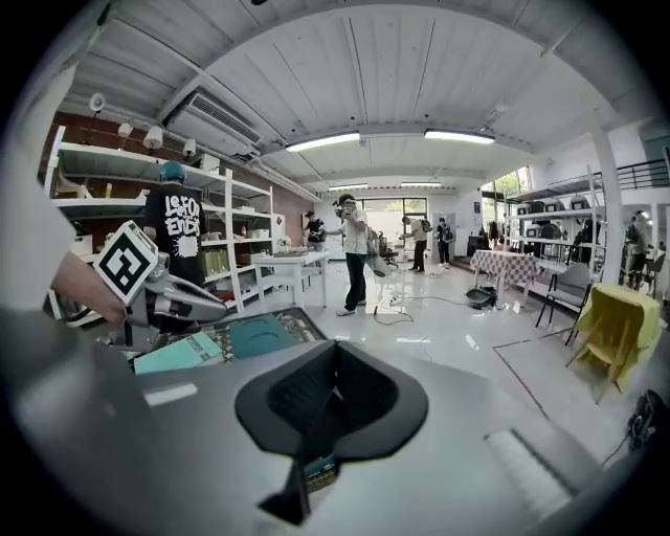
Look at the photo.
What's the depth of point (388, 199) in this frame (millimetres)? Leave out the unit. 4894
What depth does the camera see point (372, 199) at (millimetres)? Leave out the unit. 5012
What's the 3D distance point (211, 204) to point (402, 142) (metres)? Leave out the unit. 3.53
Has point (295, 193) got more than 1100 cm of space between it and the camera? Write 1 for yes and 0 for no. 0
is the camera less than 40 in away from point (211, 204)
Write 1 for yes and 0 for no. 0
